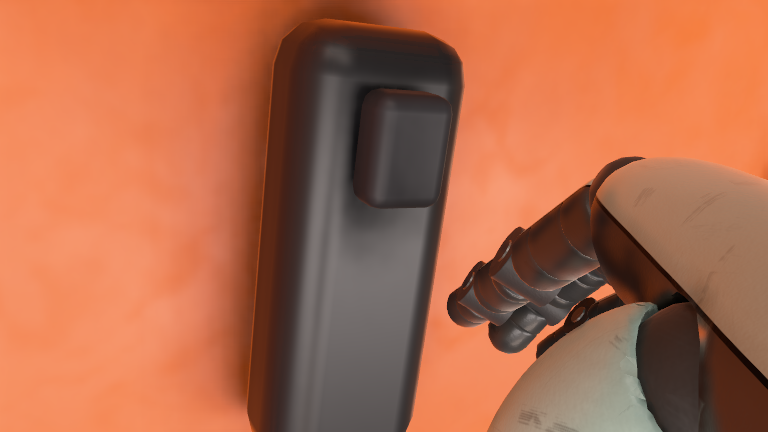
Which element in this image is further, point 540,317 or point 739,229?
point 540,317

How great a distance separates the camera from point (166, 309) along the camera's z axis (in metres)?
0.270

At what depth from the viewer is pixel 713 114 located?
1.292ft

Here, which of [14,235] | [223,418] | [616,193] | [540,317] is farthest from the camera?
[223,418]

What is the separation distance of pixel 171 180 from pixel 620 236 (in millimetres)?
189

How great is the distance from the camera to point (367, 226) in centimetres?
24.3

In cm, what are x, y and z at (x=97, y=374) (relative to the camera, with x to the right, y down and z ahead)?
(-11.3, 6.2, 26.4)

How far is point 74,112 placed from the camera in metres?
0.232

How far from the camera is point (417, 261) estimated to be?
0.259m

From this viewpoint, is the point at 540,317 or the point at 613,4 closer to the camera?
the point at 540,317

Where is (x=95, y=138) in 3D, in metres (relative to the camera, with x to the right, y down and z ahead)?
(-0.102, -0.027, 0.237)

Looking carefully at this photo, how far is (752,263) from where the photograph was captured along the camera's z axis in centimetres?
7.9

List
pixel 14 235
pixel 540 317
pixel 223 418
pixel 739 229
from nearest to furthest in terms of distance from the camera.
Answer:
1. pixel 739 229
2. pixel 540 317
3. pixel 14 235
4. pixel 223 418

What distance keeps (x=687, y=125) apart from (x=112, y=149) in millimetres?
309

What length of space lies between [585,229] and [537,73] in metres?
0.196

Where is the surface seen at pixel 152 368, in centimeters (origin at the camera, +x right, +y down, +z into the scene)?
(-9.5, 6.2, 27.5)

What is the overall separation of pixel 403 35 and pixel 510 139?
10.8 cm

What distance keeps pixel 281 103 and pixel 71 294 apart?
106mm

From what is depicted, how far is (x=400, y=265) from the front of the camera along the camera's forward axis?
256 millimetres

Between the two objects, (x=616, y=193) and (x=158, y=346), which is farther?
(x=158, y=346)

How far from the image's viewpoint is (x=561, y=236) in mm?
150

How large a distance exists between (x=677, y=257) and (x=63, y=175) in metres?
0.211

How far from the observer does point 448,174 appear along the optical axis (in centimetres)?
25.9
